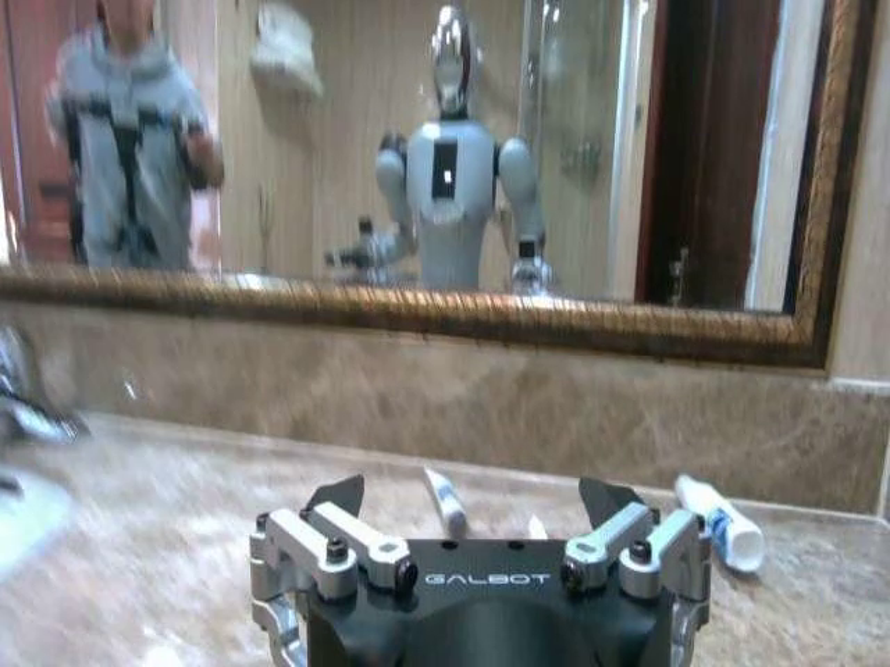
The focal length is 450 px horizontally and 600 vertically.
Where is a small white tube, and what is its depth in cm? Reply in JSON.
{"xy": [740, 548], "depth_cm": 42.6}
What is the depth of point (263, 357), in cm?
64.7
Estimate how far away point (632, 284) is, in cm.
169.1
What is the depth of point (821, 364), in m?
0.536
